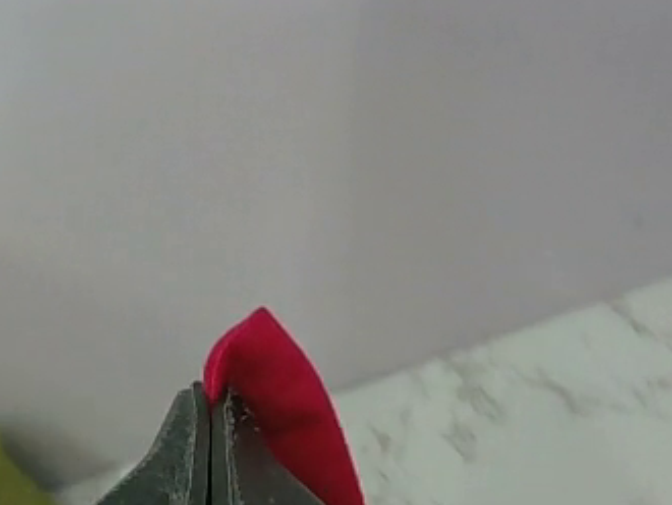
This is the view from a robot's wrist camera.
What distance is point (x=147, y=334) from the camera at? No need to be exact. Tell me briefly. Depth: 82 centimeters.
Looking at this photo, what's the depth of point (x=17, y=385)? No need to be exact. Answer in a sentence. That's 86 centimeters.
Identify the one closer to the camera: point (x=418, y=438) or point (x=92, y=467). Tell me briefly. Closer: point (x=418, y=438)
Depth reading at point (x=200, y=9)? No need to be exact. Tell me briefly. Around 60 centimeters.
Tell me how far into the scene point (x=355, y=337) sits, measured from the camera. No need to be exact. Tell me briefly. About 83 centimeters from the camera.
